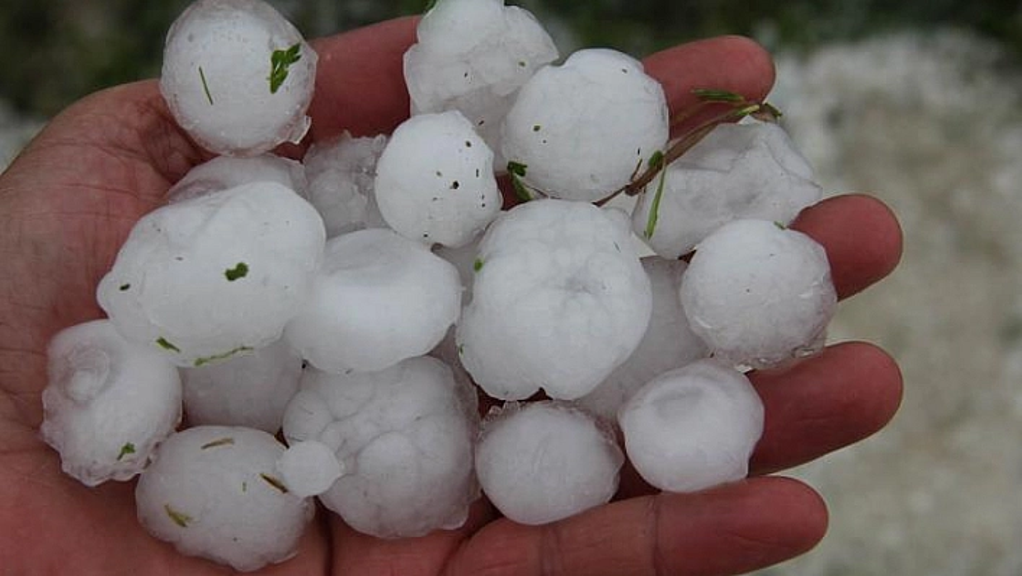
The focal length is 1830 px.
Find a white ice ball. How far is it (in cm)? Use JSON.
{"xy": [215, 272], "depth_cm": 28.9}
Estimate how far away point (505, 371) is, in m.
0.31
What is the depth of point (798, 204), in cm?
32.4
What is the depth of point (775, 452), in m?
0.31
